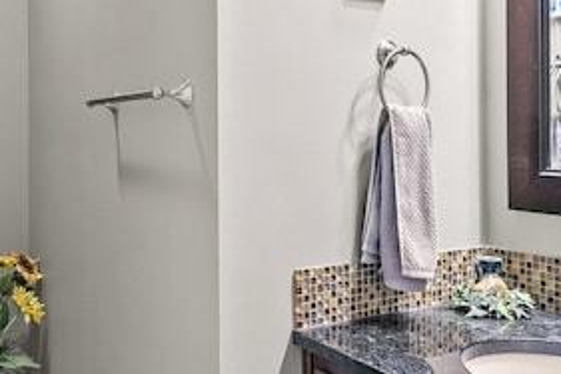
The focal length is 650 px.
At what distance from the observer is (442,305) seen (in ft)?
4.94

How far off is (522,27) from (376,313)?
719 mm

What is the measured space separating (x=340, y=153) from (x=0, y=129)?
1.77 metres

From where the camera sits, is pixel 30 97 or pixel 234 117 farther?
pixel 30 97

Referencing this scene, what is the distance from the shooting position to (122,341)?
1.71 m

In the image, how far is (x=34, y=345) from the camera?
8.48 ft

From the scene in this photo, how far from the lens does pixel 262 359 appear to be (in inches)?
50.0

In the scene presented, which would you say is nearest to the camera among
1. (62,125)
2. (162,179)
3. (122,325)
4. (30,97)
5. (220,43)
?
(220,43)

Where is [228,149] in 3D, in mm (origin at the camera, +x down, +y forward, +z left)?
(-72, 1202, 99)

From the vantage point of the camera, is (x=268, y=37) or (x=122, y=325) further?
(x=122, y=325)

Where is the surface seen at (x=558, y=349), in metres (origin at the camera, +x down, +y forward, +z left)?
(0.29, 1.27, -0.50)

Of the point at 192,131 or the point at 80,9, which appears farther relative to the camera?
the point at 80,9

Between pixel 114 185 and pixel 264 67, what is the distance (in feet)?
2.28

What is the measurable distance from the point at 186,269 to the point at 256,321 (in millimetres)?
186

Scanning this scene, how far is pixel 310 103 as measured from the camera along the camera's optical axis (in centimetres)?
129

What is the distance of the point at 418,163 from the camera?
1.33 metres

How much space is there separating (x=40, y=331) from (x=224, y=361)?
5.11 ft

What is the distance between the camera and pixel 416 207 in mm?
1326

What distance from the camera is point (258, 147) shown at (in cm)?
123

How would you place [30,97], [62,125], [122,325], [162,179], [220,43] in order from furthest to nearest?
1. [30,97]
2. [62,125]
3. [122,325]
4. [162,179]
5. [220,43]

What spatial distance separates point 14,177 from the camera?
2.60 metres

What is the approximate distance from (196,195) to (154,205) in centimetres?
23

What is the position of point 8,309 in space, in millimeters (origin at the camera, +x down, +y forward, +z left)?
(476, 2484, 1068)
